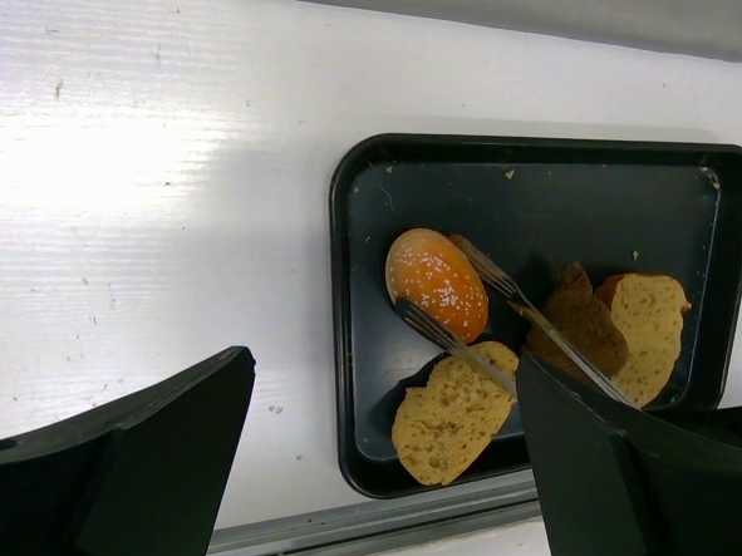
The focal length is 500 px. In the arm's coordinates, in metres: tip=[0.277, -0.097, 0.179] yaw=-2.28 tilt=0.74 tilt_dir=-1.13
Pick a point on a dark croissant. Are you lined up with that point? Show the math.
Dark croissant: at (580, 320)
Spot straight below the gripper: (298, 276)
Gap right in the image ≈ 0.179 m
Gap up in the image ≈ -0.032 m
Image right, in the arm's axes = (cos(yaw), sin(yaw)) = (cos(-2.28), sin(-2.28)) = (-0.651, -0.759)
Image up, in the arm's axes = (-sin(yaw), cos(yaw)) = (0.759, -0.651)
Move = gap right · image right + gap up · image up = 0.179 · (-0.651, -0.759) + (-0.032) · (0.759, -0.651) = (-0.141, -0.115) m
New position = tip + move = (0.277, -0.097) + (-0.141, -0.115) = (0.136, -0.212) m
Length of the move = √((-0.141)² + (-0.115)²) = 0.182 m
Lined up (within 0.02 m)? 0.182 ≥ 0.02, so no
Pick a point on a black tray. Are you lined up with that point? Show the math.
Black tray: at (628, 188)
Spot straight below the gripper: (298, 276)
Gap right in the image ≈ 0.247 m
Gap up in the image ≈ 0.055 m
Image right, in the arm's axes = (cos(yaw), sin(yaw)) = (cos(-2.28), sin(-2.28)) = (-0.651, -0.759)
Image up, in the arm's axes = (-sin(yaw), cos(yaw)) = (0.759, -0.651)
Move = gap right · image right + gap up · image up = 0.247 · (-0.651, -0.759) + 0.055 · (0.759, -0.651) = (-0.119, -0.223) m
New position = tip + move = (0.277, -0.097) + (-0.119, -0.223) = (0.158, -0.320) m
Length of the move = √((-0.119)² + (-0.223)²) = 0.253 m
Lined up (within 0.02 m)? 0.253 ≥ 0.02, so no
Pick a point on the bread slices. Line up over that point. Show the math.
Bread slices: at (452, 414)
Spot straight below the gripper: (298, 276)
Gap right in the image ≈ 0.096 m
Gap up in the image ≈ -0.096 m
Image right, in the arm's axes = (cos(yaw), sin(yaw)) = (cos(-2.28), sin(-2.28)) = (-0.651, -0.759)
Image up, in the arm's axes = (-sin(yaw), cos(yaw)) = (0.759, -0.651)
Move = gap right · image right + gap up · image up = 0.096 · (-0.651, -0.759) + (-0.096) · (0.759, -0.651) = (-0.135, -0.010) m
New position = tip + move = (0.277, -0.097) + (-0.135, -0.010) = (0.142, -0.107) m
Length of the move = √((-0.135)² + (-0.010)²) = 0.135 m
Lined up already (within 0.02 m)? 0.135 ≥ 0.02, so no
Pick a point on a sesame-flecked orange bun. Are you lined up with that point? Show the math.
Sesame-flecked orange bun: at (436, 283)
Spot straight below the gripper: (298, 276)
Gap right in the image ≈ 0.074 m
Gap up in the image ≈ -0.001 m
Image right, in the arm's axes = (cos(yaw), sin(yaw)) = (cos(-2.28), sin(-2.28)) = (-0.651, -0.759)
Image up, in the arm's axes = (-sin(yaw), cos(yaw)) = (0.759, -0.651)
Move = gap right · image right + gap up · image up = 0.074 · (-0.651, -0.759) + (-0.001) · (0.759, -0.651) = (-0.049, -0.056) m
New position = tip + move = (0.277, -0.097) + (-0.049, -0.056) = (0.228, -0.153) m
Length of the move = √((-0.049)² + (-0.056)²) = 0.074 m
Lined up (within 0.02 m)? 0.074 ≥ 0.02, so no
